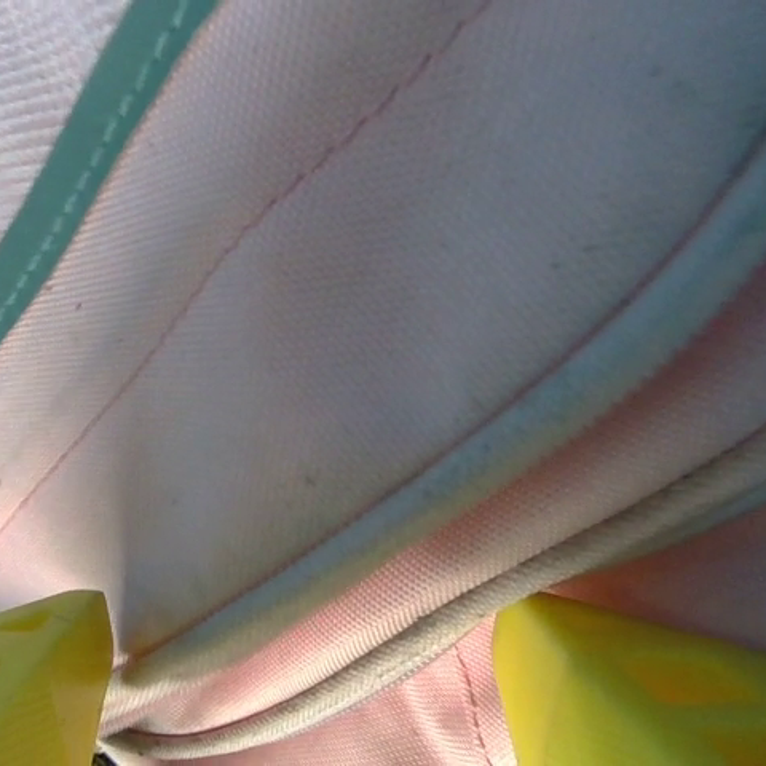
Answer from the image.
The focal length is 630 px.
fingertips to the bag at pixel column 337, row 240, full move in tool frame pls 4 millimeters to the right, 55 millimeters up, 7 millimeters forward
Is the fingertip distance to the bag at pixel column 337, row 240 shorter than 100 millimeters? Yep
